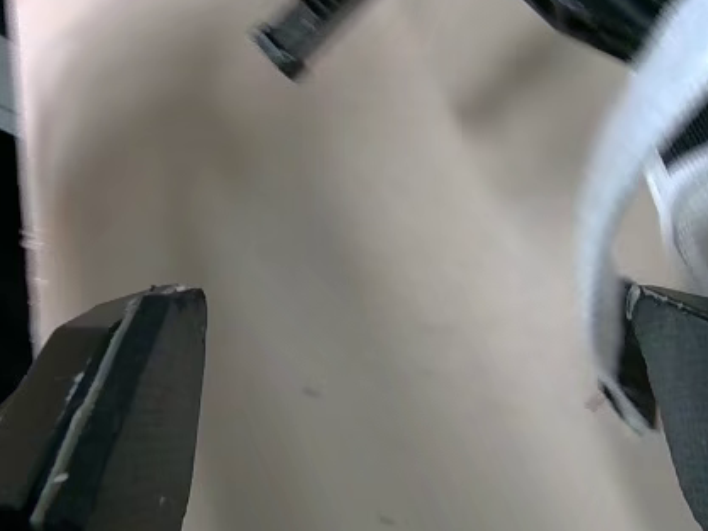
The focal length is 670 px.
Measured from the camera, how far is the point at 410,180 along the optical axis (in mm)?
191

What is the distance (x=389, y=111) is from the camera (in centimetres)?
19.9

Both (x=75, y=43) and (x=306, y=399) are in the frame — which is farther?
(x=75, y=43)

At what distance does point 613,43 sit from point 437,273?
88 millimetres

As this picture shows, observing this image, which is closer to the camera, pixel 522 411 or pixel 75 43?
pixel 522 411

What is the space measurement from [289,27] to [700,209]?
0.285 feet

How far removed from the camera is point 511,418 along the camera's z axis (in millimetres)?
159

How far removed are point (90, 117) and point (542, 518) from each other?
8.47 inches

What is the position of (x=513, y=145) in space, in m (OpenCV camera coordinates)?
(0.043, -0.033, 0.178)

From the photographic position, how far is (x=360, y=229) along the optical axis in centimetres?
19.5

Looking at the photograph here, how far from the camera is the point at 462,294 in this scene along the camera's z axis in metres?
0.175

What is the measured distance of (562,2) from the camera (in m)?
0.102

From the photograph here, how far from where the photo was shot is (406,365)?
0.176 m

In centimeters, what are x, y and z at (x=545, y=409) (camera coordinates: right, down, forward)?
(4.5, 3.3, 15.5)

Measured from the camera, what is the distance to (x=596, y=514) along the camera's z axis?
14.2 centimetres

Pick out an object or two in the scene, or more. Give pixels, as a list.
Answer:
- strap (608,189)

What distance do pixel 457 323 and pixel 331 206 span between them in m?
0.054

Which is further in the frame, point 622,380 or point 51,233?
point 51,233
